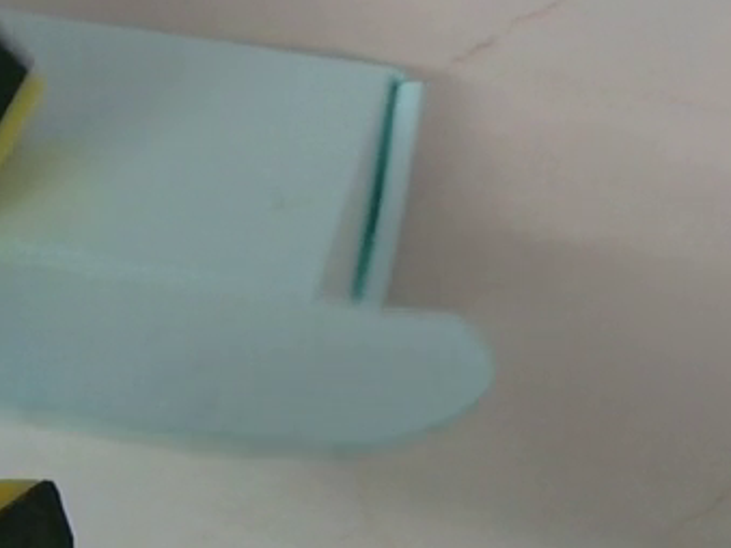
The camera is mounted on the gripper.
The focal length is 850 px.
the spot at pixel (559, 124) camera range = 28.1 centimeters
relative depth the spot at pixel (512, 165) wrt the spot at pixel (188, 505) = 3.6 centimeters
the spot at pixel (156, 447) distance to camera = 24.6 centimeters
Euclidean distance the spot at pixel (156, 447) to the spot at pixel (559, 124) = 16.2 centimeters
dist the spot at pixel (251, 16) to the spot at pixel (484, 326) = 13.9 centimeters
